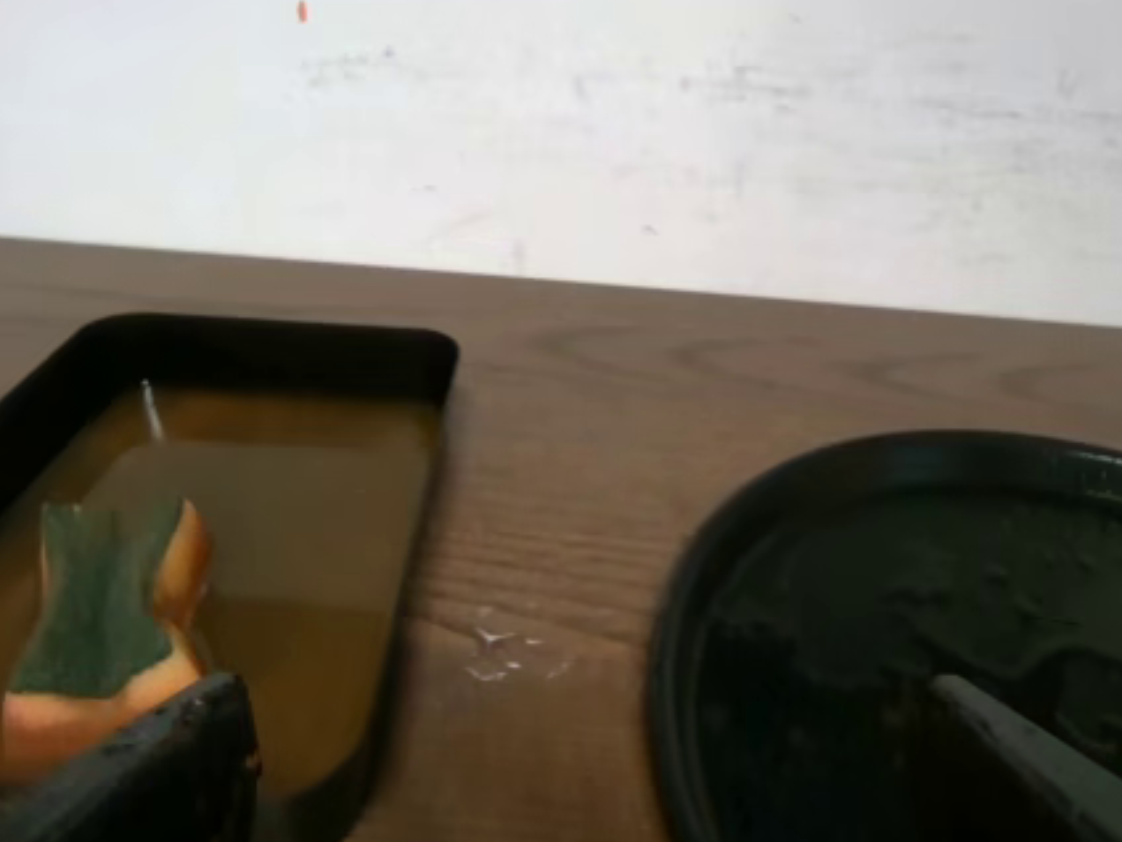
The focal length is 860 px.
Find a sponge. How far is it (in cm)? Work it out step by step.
Position in the image: (109, 663)
Edges: (32, 632), (190, 642)
Apparent span = √((190 - 32)² + (642 - 632)²) = 158 px
Real span ≈ 4.7 cm
Distance = focal length · real span / apparent span = 860 · 4.7 / 158 = 25.6 cm
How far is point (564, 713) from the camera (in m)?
0.30
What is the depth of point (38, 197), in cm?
60.3
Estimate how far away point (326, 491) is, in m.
0.39
